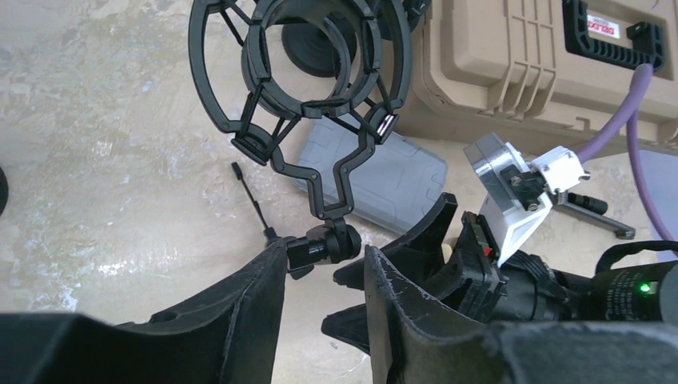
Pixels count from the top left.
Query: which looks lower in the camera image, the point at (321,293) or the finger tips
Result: In the camera image, the point at (321,293) appears lower than the finger tips.
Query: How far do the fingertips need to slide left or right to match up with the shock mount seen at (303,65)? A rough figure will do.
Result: 0.05 metres to the left, more or less.
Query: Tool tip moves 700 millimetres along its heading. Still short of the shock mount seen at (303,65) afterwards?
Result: No.
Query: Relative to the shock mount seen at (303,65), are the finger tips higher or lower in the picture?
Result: The finger tips are lower in the picture.
